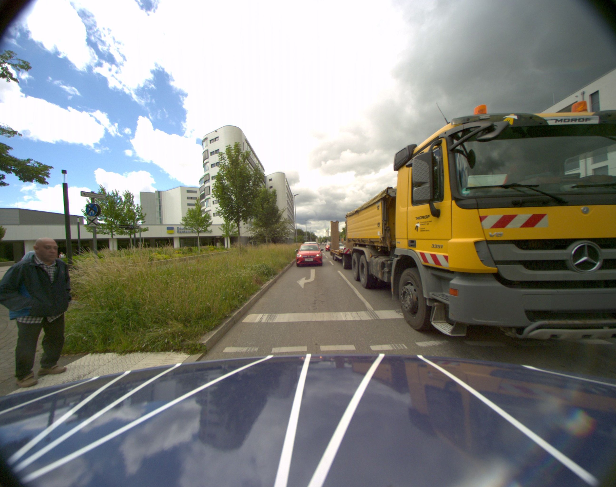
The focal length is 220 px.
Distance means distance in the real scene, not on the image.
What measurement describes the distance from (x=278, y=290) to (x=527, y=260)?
20.9 ft

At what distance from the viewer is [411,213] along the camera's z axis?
2.97 m

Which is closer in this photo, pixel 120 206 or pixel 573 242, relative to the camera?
pixel 573 242

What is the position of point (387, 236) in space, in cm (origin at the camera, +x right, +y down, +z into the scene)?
(183, -23, 508)

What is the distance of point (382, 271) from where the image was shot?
540 centimetres

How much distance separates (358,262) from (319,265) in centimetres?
788

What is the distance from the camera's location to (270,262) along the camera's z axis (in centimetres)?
1073

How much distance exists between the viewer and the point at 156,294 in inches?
184

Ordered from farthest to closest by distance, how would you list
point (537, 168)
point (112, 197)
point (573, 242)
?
point (112, 197) > point (537, 168) > point (573, 242)

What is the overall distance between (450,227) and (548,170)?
2505 mm

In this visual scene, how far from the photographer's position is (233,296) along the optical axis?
506cm

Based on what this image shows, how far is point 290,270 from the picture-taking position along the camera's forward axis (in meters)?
12.8

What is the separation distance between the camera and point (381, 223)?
4.93 meters

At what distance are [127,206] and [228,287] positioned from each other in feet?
77.6

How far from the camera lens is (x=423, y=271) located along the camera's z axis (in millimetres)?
3140

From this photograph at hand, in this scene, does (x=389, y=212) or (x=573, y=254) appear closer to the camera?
(x=573, y=254)

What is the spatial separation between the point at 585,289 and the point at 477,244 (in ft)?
4.10

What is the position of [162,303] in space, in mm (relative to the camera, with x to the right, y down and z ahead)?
(-2715, 1063, 4004)

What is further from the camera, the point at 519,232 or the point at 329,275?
the point at 329,275

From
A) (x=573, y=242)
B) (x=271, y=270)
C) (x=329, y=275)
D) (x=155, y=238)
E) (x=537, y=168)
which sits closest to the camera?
(x=573, y=242)

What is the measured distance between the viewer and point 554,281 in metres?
2.46

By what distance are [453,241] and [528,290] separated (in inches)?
38.1

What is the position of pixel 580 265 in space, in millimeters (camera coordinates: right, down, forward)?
(3028, 218, 2413)
